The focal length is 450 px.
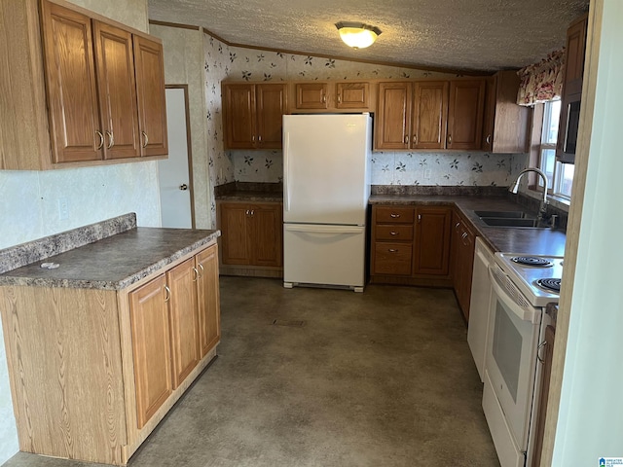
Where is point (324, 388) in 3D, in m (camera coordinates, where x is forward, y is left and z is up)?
(2.79, -0.08, -0.96)

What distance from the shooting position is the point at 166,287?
2.33 metres

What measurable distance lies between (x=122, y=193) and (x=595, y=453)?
279 cm

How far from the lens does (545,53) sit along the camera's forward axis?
3.46 m

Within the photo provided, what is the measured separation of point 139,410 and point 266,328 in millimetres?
1629

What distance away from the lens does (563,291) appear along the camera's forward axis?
1.10 metres

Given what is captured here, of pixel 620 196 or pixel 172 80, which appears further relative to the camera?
pixel 172 80

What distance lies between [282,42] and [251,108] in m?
0.76

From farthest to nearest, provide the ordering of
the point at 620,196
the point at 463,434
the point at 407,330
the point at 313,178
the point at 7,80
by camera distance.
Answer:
the point at 313,178 → the point at 407,330 → the point at 463,434 → the point at 7,80 → the point at 620,196

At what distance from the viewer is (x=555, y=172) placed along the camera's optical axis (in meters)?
3.75

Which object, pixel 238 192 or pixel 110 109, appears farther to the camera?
pixel 238 192

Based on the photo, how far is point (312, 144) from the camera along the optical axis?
14.1 feet

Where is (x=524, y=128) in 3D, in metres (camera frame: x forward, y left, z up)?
(4.32, -2.04, 1.00)

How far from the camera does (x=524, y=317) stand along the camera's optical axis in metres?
1.72

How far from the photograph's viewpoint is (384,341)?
3438 millimetres

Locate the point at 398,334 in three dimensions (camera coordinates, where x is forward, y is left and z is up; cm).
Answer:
(357, -69, -80)

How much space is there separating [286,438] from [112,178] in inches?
73.9

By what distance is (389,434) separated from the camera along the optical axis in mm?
2346

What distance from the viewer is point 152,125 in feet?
9.18

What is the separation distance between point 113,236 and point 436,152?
11.1ft

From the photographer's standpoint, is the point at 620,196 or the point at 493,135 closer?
the point at 620,196

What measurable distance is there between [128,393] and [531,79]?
3.79 m

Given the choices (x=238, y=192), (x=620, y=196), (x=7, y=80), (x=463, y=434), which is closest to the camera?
(x=620, y=196)
